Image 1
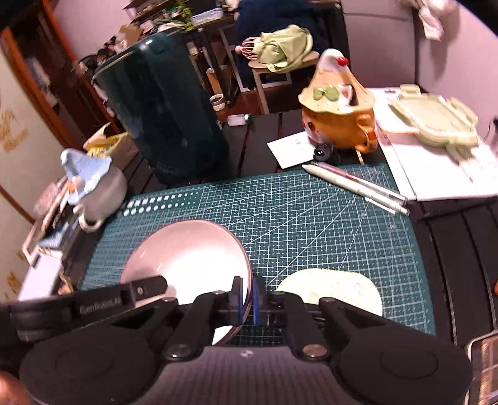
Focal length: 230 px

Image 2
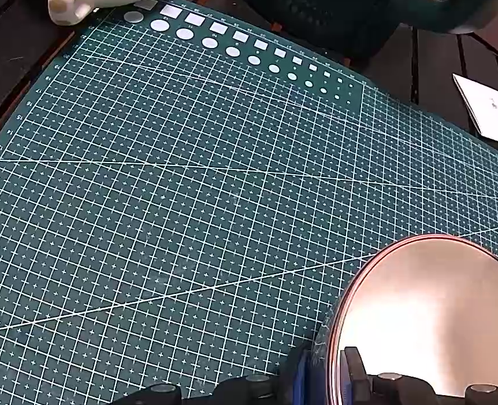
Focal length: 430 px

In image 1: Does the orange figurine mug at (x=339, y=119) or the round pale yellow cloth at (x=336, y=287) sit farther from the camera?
orange figurine mug
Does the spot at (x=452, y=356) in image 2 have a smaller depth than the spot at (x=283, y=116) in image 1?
yes
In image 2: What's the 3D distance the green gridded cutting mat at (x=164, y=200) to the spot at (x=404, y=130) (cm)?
17.5
